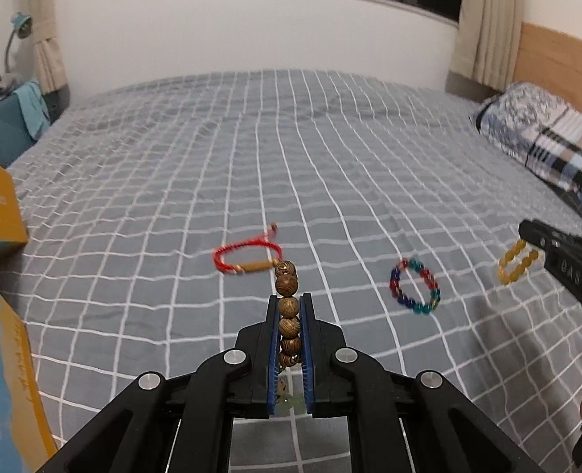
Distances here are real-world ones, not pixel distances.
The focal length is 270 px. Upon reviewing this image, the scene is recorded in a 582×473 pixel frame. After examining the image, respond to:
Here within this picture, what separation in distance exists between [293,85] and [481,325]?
86.0cm

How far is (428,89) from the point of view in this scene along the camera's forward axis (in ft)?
3.157

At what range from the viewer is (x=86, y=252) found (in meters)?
0.275

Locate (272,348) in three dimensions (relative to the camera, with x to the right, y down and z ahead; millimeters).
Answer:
(-6, 35, 81)

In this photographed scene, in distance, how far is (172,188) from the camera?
1.322 feet

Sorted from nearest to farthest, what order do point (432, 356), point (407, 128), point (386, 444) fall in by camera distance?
point (386, 444) < point (432, 356) < point (407, 128)

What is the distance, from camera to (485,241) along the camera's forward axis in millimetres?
324

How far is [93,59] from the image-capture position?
741mm

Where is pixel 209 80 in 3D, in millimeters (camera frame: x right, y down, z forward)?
(-298, -571, 858)

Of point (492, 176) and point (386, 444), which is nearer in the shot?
point (386, 444)

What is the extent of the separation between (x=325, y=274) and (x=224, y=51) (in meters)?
0.992

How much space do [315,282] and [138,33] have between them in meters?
1.147

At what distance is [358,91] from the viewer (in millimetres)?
822

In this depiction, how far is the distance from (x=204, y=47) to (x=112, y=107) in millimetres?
409

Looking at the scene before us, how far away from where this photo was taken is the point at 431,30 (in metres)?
0.820

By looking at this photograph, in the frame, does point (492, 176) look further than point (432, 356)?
Yes

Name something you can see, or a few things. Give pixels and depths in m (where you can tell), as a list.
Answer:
- multicoloured bead bracelet [416,288]
- red cord bracelet [246,257]
- brown wooden bead bracelet [287,304]
- grey checked bedspread [335,161]: 0.506 m

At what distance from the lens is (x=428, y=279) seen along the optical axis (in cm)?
27.1
